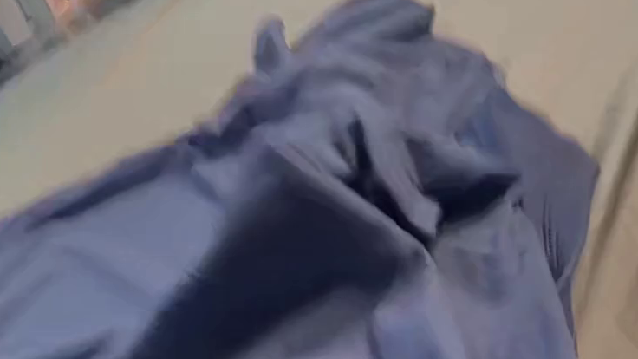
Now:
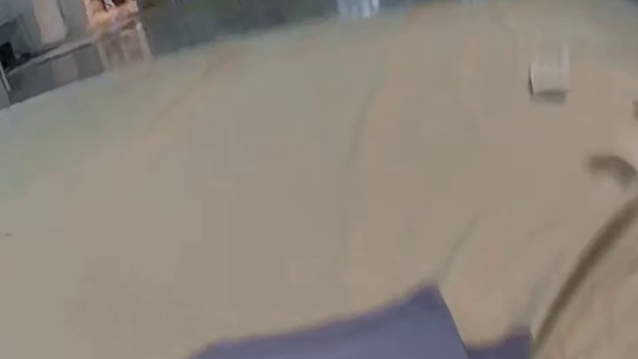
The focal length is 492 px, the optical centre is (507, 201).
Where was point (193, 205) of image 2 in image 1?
[167, 116]
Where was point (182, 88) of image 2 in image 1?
[147, 21]
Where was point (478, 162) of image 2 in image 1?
[497, 1]
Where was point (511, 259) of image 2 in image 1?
[567, 84]
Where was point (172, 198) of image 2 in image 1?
[143, 116]
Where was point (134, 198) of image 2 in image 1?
[103, 130]
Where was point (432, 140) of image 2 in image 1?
out of view
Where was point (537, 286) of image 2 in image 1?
[610, 107]
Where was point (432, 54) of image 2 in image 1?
out of view
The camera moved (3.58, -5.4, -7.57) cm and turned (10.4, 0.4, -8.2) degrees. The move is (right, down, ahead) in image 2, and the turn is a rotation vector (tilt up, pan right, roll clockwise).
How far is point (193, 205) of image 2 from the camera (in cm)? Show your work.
Same point in image 1: (167, 116)
Lens distortion: too large to triangulate
Depth ~ 44.1 cm
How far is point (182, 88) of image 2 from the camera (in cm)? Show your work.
Same point in image 1: (147, 21)
Lens distortion: too large to triangulate
Depth ~ 76.6 cm
